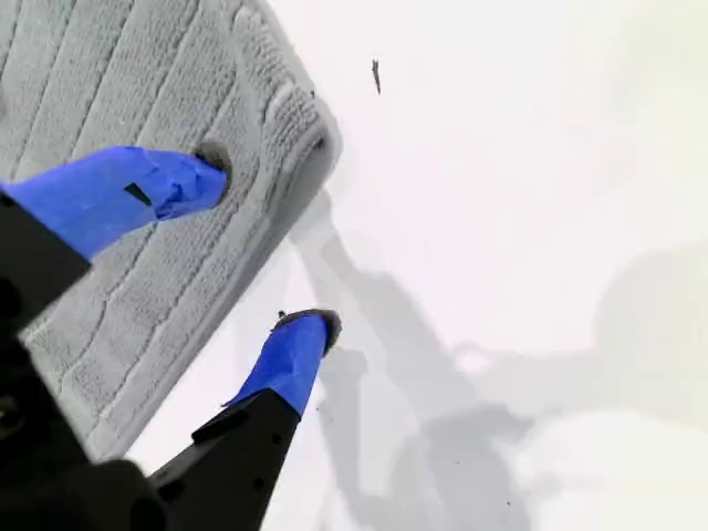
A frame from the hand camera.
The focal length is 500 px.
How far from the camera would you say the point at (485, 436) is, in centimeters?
15.3 cm
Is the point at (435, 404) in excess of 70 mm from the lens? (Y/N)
Y
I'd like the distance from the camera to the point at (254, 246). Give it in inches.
6.9 in
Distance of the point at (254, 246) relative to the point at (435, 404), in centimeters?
8.0 cm
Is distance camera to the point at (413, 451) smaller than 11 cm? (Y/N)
N
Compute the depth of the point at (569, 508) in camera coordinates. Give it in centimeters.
14.5 cm
